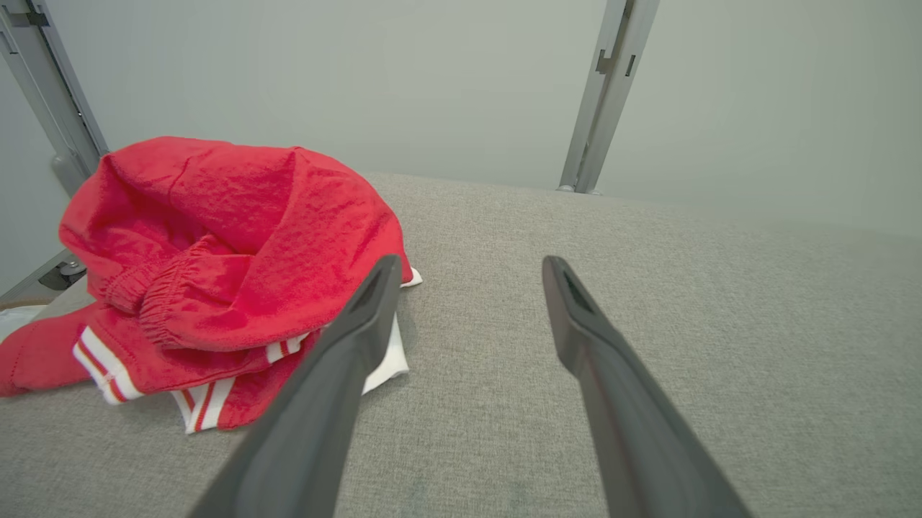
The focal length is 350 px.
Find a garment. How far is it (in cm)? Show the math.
Pixel: (216, 244)
Edge pixels: (188, 432), (243, 146)
Span in the image = √((243 - 188)² + (432 - 146)²) = 291 px
Real span ≈ 15.9 cm
Distance from the camera = focal length × real span / span in the image = 350 × 15.9 / 291 = 19.1 cm
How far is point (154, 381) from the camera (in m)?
0.164
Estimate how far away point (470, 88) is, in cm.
62.2
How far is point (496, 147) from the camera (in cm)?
68.5
